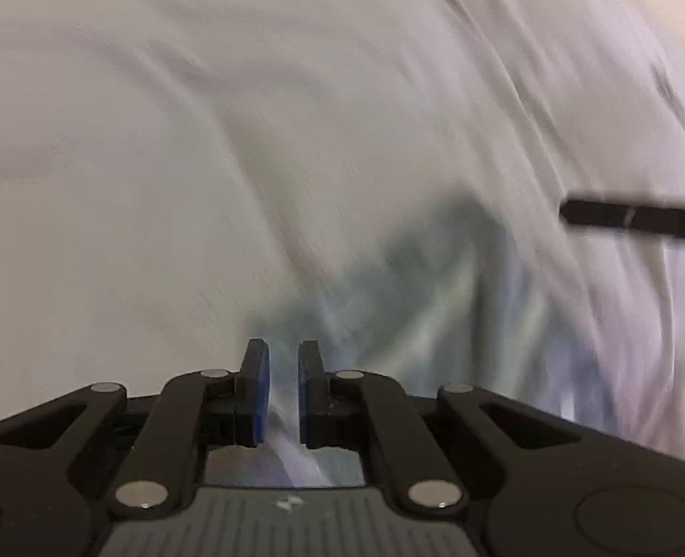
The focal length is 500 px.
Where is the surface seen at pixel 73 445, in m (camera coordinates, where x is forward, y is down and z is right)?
(0.068, 0.028, -0.042)

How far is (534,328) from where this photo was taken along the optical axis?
0.829ft

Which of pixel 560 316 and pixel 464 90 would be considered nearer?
pixel 560 316

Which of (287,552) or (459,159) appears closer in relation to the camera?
(287,552)

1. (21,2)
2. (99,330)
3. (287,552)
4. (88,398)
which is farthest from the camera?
(21,2)

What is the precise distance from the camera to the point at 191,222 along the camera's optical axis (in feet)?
0.66

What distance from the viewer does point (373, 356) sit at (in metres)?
0.21

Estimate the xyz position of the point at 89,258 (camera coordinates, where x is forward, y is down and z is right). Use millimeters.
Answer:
(170, -6, -95)

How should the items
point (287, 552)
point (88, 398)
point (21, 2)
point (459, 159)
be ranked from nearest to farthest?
1. point (287, 552)
2. point (88, 398)
3. point (21, 2)
4. point (459, 159)

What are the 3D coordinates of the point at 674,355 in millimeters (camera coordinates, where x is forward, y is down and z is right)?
(329, 67, 266)

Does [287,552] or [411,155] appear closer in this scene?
[287,552]

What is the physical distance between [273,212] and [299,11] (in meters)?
0.19

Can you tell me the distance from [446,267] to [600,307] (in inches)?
5.25

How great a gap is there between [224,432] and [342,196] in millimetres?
170

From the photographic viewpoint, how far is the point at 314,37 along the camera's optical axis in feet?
1.03

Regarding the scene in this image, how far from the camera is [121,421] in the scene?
8.3 cm

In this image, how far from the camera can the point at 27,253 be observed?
0.16 m

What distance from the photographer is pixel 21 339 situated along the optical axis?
143 millimetres

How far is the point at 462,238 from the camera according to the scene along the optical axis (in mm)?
265

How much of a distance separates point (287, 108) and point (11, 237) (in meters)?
0.16

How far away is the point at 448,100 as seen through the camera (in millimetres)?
345

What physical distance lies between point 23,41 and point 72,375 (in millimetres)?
178

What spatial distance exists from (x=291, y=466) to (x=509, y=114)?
325 mm
